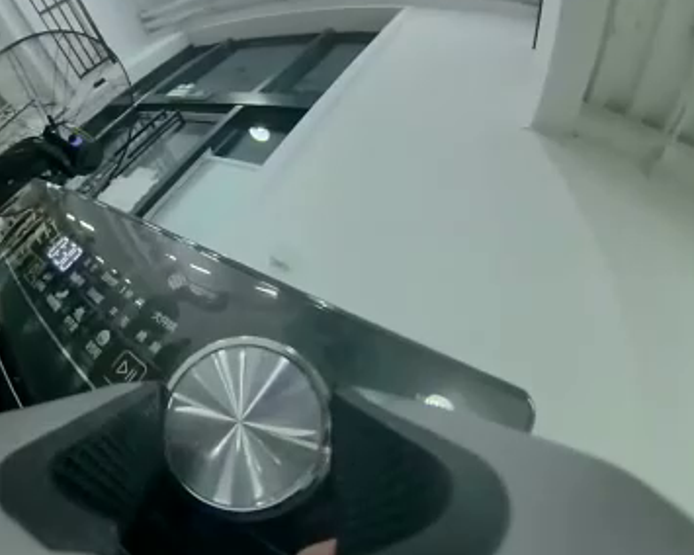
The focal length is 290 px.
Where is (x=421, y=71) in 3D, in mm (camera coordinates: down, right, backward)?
(-1294, 553, -1710)

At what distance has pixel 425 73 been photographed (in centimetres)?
168.9

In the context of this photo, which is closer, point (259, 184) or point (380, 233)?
point (380, 233)

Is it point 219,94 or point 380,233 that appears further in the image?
point 219,94

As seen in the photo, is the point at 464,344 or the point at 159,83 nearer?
the point at 464,344

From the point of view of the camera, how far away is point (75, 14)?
2.241 m

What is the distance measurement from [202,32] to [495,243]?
17.010 ft

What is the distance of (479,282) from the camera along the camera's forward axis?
3.209 ft

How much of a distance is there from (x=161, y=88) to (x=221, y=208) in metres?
2.823

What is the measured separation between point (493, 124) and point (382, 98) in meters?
0.613

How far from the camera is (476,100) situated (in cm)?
149.7

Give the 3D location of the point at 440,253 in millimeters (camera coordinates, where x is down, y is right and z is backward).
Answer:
(-79, 321, -1038)

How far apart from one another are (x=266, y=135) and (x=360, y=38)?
2111 mm

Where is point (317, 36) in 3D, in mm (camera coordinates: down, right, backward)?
(-2888, -170, -2933)

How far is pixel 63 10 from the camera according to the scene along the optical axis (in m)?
2.034

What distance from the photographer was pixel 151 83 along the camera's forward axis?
318.2 cm

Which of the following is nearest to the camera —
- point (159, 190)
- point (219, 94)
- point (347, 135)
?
point (347, 135)

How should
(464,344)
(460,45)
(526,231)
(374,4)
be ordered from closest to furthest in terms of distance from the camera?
(464,344) < (526,231) < (460,45) < (374,4)

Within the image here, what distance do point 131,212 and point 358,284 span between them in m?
1.659

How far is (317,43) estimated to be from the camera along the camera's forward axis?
2827mm

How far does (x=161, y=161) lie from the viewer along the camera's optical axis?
1974 millimetres

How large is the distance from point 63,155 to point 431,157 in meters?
1.427

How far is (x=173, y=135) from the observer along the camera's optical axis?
7.169 feet
